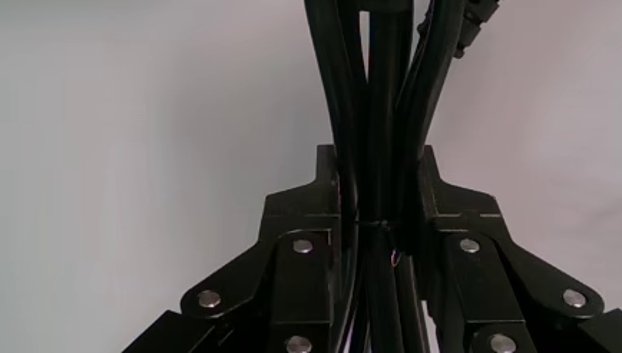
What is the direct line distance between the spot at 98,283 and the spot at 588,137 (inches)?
9
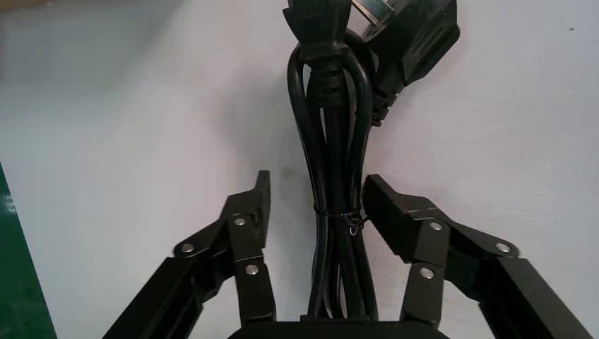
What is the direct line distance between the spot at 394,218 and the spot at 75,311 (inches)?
12
